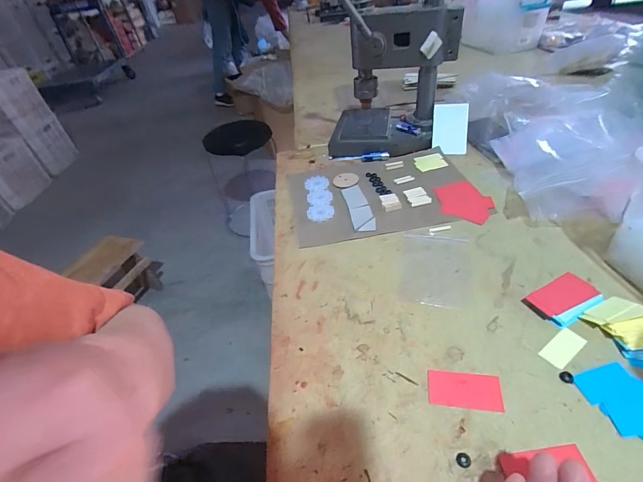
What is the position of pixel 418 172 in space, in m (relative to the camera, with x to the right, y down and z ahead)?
(0.165, -0.116, 0.559)

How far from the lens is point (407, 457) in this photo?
242 millimetres

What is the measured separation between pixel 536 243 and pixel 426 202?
0.503ft

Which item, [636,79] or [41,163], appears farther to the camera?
[41,163]

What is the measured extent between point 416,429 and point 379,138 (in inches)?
19.54

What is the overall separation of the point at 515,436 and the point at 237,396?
0.99 meters

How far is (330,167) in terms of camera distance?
0.61 m

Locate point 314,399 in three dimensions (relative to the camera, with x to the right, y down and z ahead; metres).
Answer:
(-0.005, 0.138, 0.285)

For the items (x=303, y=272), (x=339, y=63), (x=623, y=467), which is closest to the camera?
(x=623, y=467)

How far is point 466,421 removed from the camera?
0.838ft

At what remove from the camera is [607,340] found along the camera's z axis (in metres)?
0.29

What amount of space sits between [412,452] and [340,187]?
39.4 cm

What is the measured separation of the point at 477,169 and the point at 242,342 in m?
1.00

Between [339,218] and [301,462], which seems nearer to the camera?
[301,462]

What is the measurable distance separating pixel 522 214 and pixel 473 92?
36.0 cm

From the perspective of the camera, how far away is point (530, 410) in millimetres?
255

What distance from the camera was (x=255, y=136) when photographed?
137.7 cm

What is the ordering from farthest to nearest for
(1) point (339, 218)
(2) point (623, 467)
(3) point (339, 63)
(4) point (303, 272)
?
(3) point (339, 63) → (1) point (339, 218) → (4) point (303, 272) → (2) point (623, 467)

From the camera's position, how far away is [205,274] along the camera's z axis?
1608 mm

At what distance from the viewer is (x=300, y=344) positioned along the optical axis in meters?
0.33

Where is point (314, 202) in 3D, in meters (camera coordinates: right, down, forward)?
(-0.009, -0.060, 0.517)

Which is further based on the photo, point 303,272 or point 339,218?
point 339,218

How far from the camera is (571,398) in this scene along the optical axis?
25.7 cm
